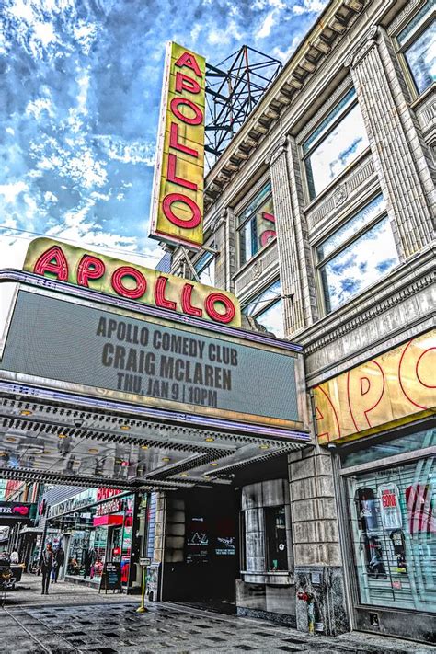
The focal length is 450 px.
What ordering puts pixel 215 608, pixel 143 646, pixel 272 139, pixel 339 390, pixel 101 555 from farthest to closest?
pixel 101 555
pixel 272 139
pixel 215 608
pixel 339 390
pixel 143 646

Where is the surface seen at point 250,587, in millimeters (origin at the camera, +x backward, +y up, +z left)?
(-14570, -8518, -1069)

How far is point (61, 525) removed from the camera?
36.0m

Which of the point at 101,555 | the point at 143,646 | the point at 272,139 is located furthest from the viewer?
the point at 101,555

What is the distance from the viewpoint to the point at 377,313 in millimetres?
11055

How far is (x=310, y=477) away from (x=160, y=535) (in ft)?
32.2

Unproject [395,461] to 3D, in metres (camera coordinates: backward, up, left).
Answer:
(-10.22, -3.08, -4.06)

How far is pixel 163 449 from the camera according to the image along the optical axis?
499 inches

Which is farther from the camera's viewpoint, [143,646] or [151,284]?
[151,284]

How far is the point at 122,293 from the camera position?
38.2 feet

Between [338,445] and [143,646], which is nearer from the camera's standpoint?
[143,646]

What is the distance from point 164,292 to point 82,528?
2543 cm

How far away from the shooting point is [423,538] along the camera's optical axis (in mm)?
9320

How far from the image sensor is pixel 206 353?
37.2 feet

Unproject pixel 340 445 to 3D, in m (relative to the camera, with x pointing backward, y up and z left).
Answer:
(-11.75, -3.13, -3.24)

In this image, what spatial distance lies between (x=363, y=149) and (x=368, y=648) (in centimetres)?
1280

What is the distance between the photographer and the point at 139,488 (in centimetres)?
1952

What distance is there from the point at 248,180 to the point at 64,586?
24.9 m

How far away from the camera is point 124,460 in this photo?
14.5 meters

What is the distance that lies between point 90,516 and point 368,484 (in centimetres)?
2433

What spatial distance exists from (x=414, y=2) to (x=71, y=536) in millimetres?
36754

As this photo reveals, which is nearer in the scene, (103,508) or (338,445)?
(338,445)

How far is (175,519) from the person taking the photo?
63.2 feet
